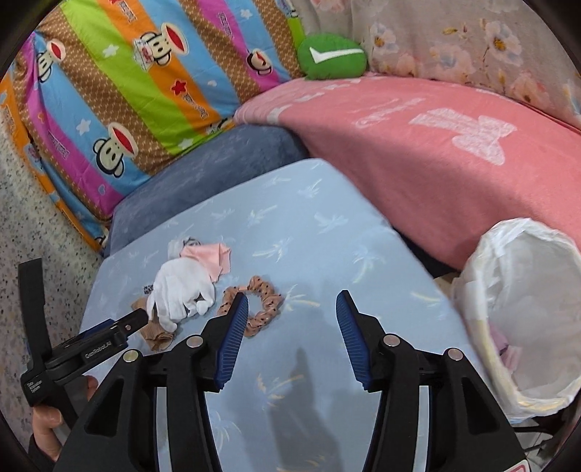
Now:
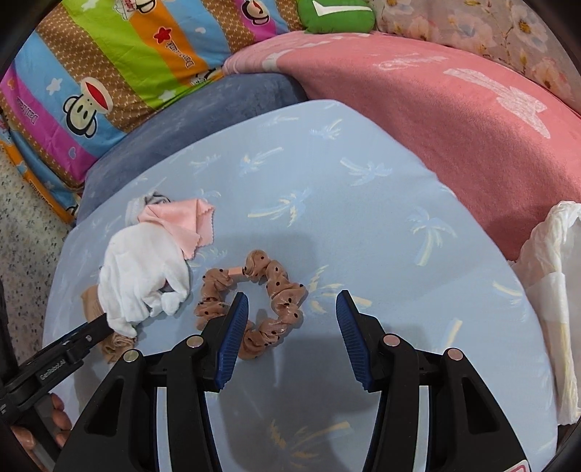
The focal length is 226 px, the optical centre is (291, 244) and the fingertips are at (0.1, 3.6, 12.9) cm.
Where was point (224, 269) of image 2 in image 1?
[237, 286]
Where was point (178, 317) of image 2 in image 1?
[206, 317]
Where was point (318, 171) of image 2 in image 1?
[299, 224]
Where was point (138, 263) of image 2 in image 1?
[181, 282]
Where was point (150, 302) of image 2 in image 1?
[189, 307]
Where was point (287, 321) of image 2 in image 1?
[270, 313]
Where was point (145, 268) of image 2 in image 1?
[186, 285]
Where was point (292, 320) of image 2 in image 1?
[273, 313]
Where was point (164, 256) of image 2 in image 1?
[198, 279]
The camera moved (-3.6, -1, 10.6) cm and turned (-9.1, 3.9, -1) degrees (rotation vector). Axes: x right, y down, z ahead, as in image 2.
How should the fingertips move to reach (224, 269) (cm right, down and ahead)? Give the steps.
Same point in image 1: (237, 286)
Lens distortion: too large to triangulate
Depth ≈ 17.2 cm
Right of the camera ≈ -5.3 cm
Down from the camera ≈ 2.0 cm
From the fingertips = (right, down, depth) - fingertips = (-5.3, 2.0, 17.2) - (0.1, 3.6, 12.9) = (-5.4, -1.6, 4.3) cm
Would the fingertips close on that exact spot? no
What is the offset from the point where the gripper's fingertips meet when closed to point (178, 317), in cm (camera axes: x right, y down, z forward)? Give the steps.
Same point in image 1: (206, 317)
Lens distortion: large, but it mostly cancels out here
Corrected for the turn = (206, 317) rotated by (9.1, -3.9, 1) degrees = (191, 279)
Shift in y = 279 - 317 = -38 px
Pixels from centre = 279 - 244 = 35 px
Depth = (focal length * move down - pixels from centre * move ahead) / shift = (226 * (-1) - 35 * 10.6) / (-38) = (-226 - 371) / (-38) = -597 / (-38) = 15.7 cm
Right of the camera ≈ -9.1 cm
Down from the camera ≈ 5.9 cm
From the fingertips = (right, down, depth) - fingertips = (-9.1, 5.9, 15.7) - (0.1, 3.6, 12.9) = (-9.2, 2.3, 2.8) cm
Would the fingertips close on that exact spot? no
